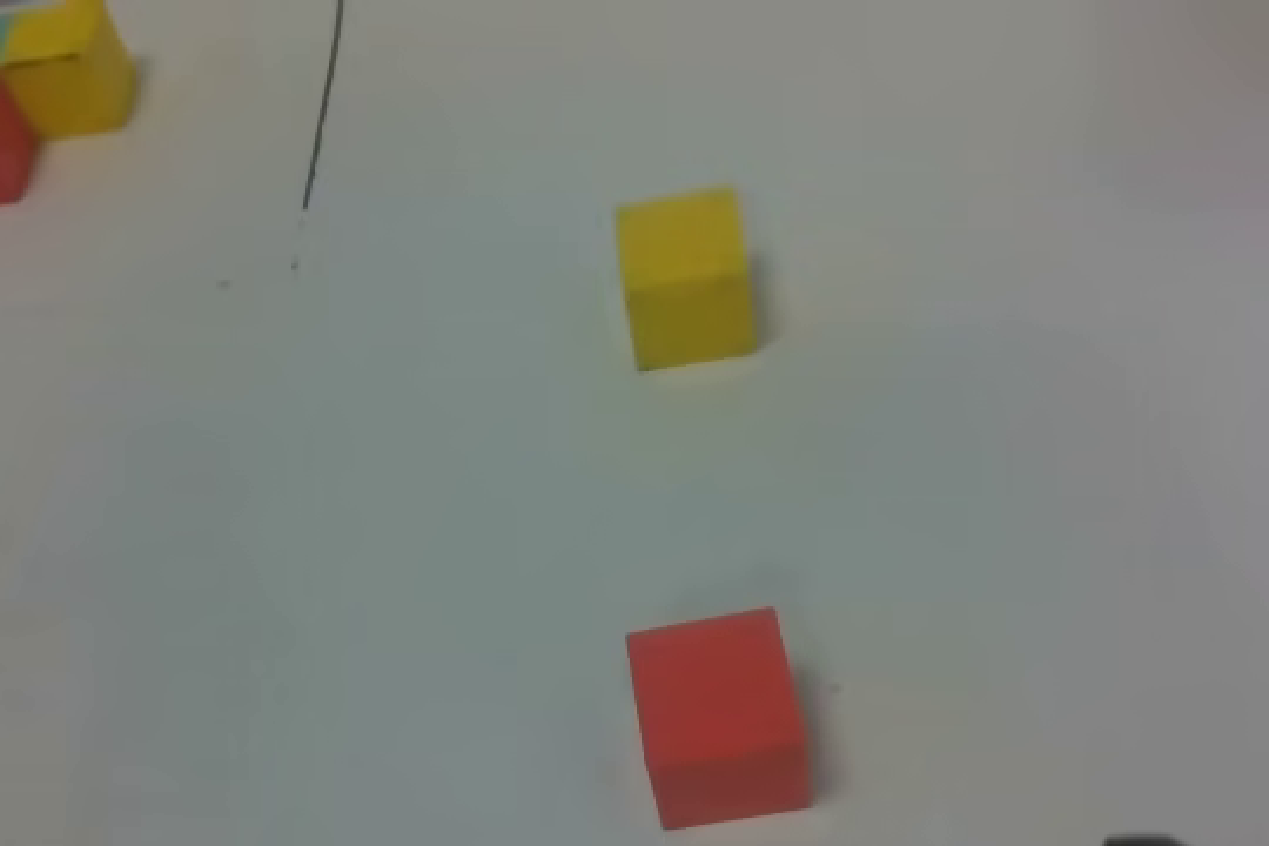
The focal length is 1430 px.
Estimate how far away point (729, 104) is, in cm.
57.3
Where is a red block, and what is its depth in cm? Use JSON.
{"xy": [713, 682], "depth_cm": 37.1}
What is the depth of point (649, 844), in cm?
38.4
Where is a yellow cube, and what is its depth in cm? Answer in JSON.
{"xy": [687, 271], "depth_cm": 45.6}
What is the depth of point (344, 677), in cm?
43.1
